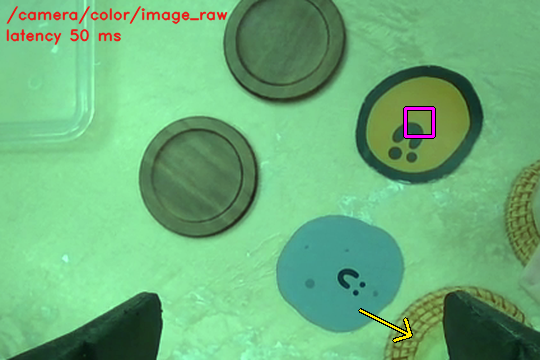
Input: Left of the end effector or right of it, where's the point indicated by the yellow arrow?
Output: right
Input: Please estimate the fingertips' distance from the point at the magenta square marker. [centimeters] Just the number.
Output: 25.0
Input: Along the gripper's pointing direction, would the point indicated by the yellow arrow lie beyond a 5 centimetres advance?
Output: yep
